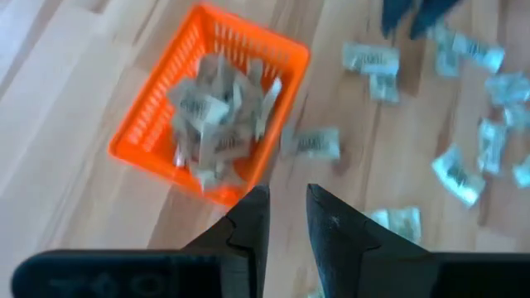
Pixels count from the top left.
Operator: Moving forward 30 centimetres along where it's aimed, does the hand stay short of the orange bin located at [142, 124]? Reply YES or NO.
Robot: NO
